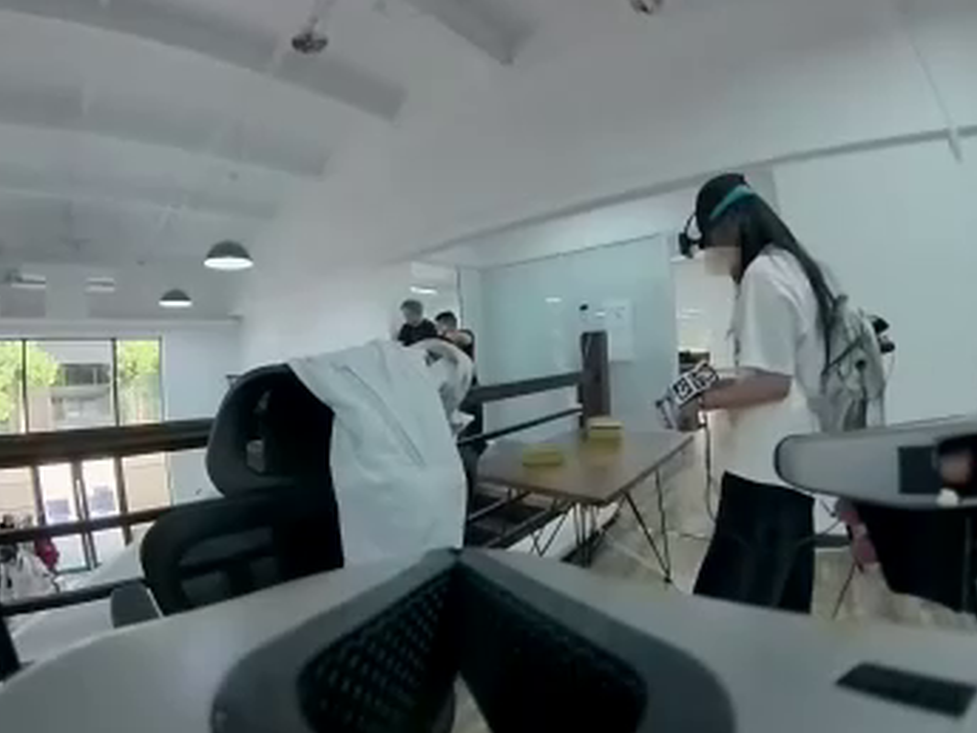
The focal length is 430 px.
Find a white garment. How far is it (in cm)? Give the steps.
Location: (384, 447)
Opposite edges: (330, 467), (453, 433)
Span in the image = √((453 - 330)² + (467 - 433)²) = 128 px
Actual span ≈ 14.2 cm
Distance = focal length × actual span / span in the image = 430 × 14.2 / 128 = 47.7 cm
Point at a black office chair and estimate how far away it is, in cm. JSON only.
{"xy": [239, 532], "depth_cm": 47.1}
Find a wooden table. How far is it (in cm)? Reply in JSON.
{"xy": [614, 453], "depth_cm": 181.3}
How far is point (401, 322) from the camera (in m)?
4.788
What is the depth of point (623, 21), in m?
2.727
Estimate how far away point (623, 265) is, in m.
4.579
